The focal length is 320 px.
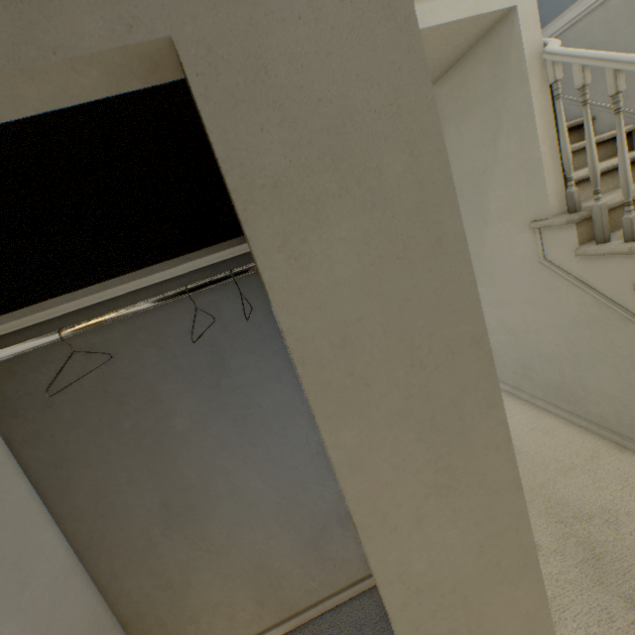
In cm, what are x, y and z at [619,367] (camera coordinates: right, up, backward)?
(168, -28, -177)

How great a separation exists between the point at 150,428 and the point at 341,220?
117 cm

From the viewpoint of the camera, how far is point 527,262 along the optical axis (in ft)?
6.85

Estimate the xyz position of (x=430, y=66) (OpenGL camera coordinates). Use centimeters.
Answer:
(70, 155, -196)

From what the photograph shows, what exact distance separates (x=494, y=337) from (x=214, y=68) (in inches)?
109

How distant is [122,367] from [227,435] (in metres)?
0.50

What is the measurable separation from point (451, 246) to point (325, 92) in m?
0.38

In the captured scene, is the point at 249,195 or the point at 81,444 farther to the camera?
the point at 81,444

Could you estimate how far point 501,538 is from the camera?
830 millimetres

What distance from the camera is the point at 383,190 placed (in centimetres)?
62

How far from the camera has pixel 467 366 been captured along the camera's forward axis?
0.73 meters

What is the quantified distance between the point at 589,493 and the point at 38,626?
8.16ft

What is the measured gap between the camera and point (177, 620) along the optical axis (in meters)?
1.43

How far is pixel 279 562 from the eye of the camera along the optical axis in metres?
1.50

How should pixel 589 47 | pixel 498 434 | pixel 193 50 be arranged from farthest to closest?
pixel 589 47 > pixel 498 434 > pixel 193 50

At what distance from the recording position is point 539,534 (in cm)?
161

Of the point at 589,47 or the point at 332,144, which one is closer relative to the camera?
the point at 332,144

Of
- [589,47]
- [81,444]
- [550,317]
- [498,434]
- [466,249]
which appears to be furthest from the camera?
[589,47]

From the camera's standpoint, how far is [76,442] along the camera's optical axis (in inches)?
48.3

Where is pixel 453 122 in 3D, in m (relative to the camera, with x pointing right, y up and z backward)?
(0.96, 1.38, -2.24)

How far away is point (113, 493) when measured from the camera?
50.7 inches

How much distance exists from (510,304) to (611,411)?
87 cm

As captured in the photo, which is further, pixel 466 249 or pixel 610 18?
pixel 610 18
